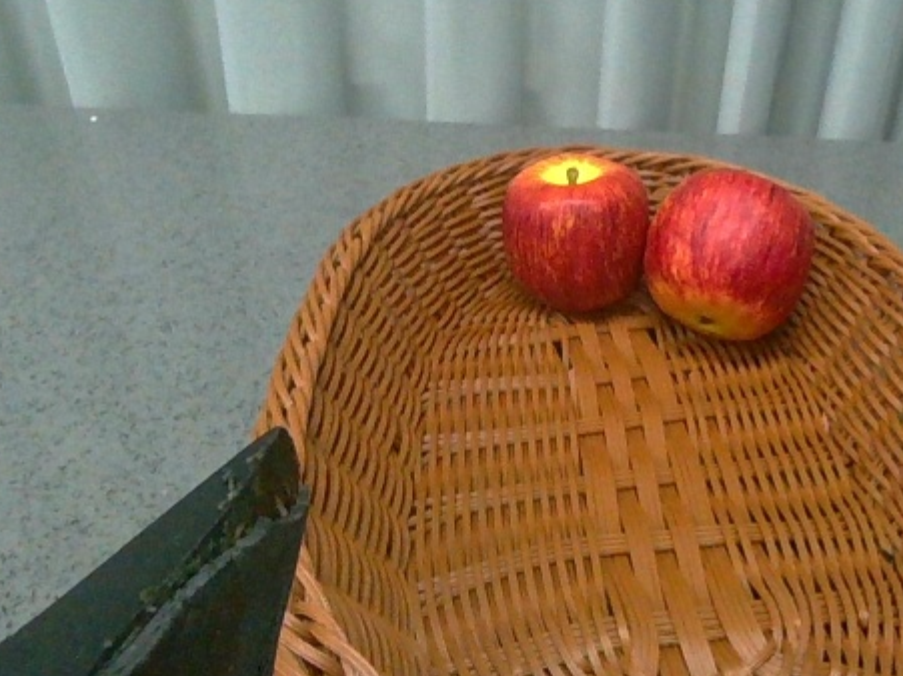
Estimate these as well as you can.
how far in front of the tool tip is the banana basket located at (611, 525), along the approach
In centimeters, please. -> Estimated 11 centimeters.
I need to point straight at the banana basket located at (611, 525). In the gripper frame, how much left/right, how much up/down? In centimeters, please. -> Move the gripper 1 centimeter right and 14 centimeters down.
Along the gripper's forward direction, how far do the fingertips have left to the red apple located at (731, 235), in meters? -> Looks like 0.21 meters.
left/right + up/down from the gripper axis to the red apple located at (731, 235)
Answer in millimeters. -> To line the gripper up with the red apple located at (731, 235) in its own frame, it should move 66 millimeters right and 78 millimeters down.
